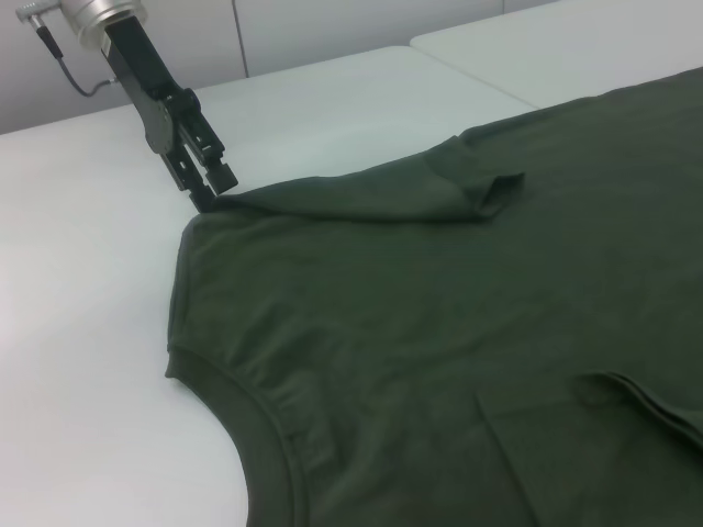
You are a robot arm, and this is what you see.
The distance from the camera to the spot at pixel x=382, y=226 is 20.5 in.
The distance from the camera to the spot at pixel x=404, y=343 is 16.0 in.
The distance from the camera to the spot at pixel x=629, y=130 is 24.7 in.
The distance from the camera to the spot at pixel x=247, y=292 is 18.2 in.
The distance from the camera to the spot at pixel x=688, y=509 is 11.7 in.
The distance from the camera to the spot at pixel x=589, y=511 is 11.9 in.
